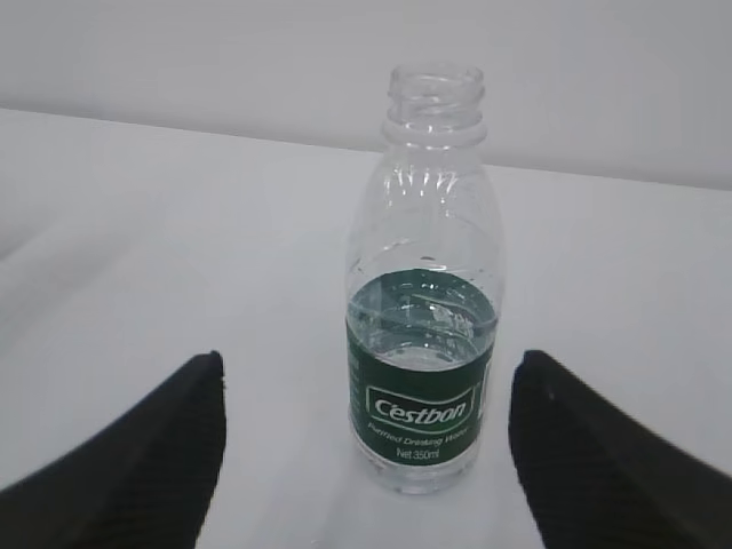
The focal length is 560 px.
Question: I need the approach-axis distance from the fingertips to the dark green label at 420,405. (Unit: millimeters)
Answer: Estimated 66 millimeters.

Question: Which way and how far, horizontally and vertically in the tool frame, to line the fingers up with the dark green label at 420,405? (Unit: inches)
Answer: The gripper should go 0.9 inches right and 2.5 inches down.

